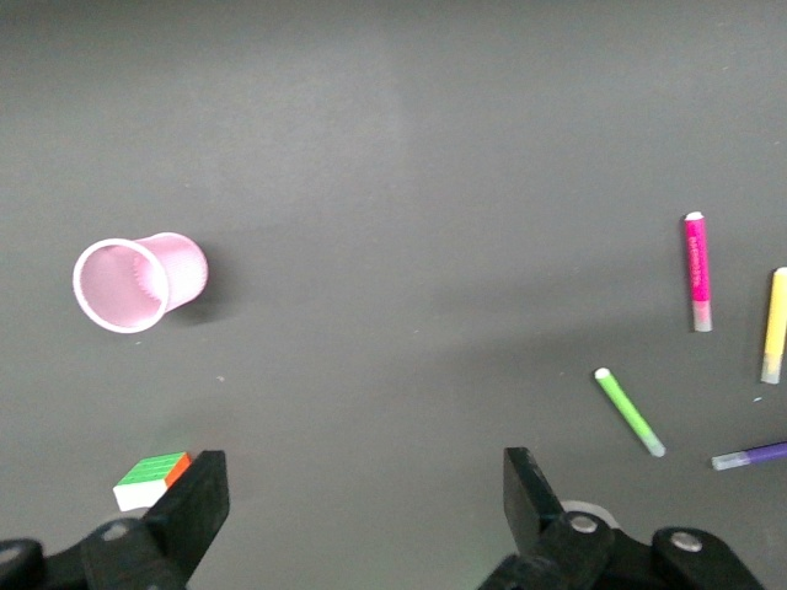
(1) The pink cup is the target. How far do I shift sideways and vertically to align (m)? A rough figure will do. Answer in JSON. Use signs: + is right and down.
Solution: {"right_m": -0.27, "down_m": -0.05}
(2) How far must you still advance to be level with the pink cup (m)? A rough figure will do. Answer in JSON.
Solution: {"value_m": 0.34}
